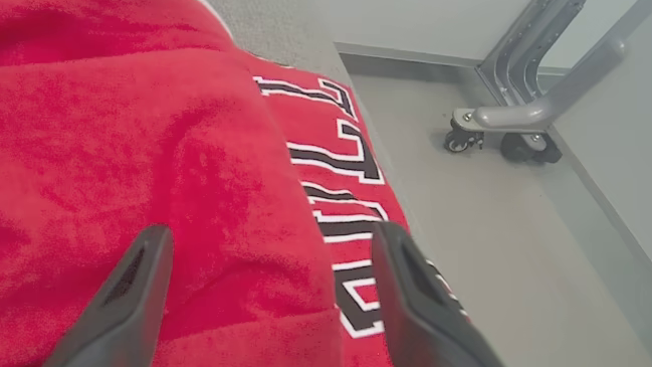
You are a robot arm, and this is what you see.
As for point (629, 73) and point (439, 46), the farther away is point (439, 46).
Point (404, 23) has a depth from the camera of 80.5 cm.
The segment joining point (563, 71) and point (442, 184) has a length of 38.1 cm.
